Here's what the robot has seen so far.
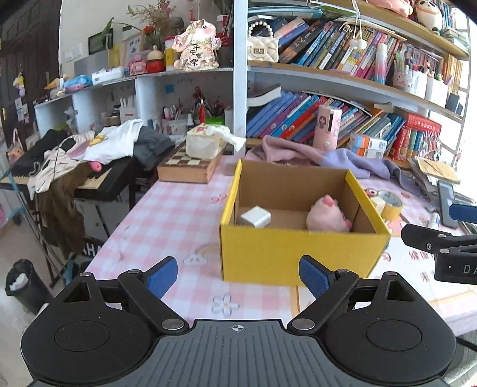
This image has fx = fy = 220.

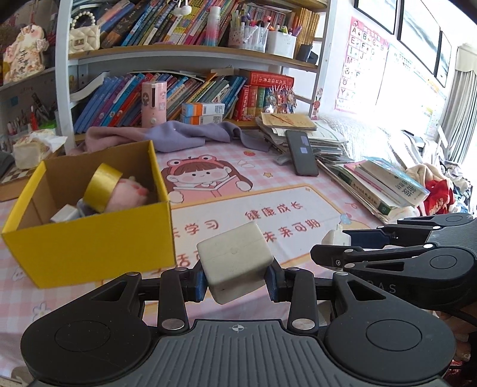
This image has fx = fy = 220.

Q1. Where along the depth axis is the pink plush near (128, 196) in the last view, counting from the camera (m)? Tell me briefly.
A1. I'd say 0.329 meters.

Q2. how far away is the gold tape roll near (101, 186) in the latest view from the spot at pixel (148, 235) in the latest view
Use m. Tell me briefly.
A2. Best guess: 0.134 meters.

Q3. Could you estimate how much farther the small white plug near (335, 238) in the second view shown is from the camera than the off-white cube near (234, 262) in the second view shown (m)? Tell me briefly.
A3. 0.078 meters.

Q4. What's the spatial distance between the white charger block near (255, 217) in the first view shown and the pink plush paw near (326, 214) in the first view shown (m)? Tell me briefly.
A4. Around 0.138 meters, point to point.

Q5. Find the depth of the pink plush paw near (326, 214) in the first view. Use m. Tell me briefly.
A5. It's about 0.379 meters away.

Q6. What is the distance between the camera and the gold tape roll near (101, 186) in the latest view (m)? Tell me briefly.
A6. Its depth is about 0.306 meters.

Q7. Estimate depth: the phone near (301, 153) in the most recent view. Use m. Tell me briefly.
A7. 0.637 meters from the camera.

